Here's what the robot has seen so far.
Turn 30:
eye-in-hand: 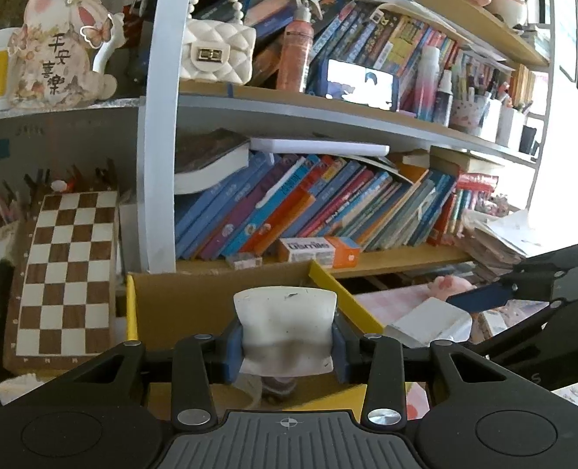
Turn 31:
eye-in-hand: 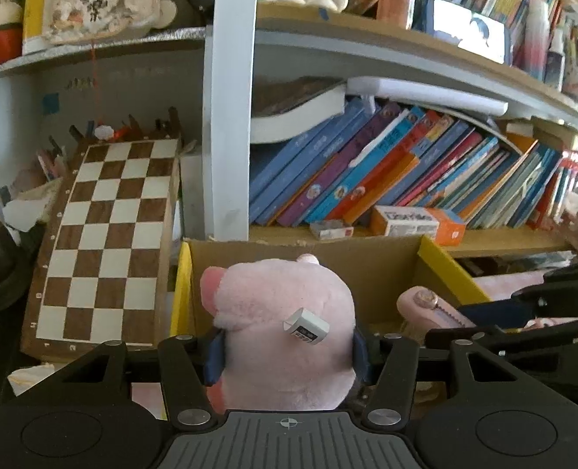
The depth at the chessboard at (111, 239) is 29 centimetres.
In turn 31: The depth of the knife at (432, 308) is 19 centimetres.
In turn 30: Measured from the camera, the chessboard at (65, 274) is 34 centimetres away.
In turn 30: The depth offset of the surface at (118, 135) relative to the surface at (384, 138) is -17 centimetres.
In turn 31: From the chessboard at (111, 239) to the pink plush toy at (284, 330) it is 26 centimetres.
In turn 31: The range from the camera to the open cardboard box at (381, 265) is 32 centimetres.
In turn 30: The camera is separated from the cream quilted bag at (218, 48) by 37 centimetres.
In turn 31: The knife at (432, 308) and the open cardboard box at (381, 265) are 13 centimetres apart.
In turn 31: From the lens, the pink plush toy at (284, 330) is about 11 centimetres away.
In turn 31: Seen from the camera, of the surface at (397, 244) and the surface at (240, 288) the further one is the surface at (397, 244).
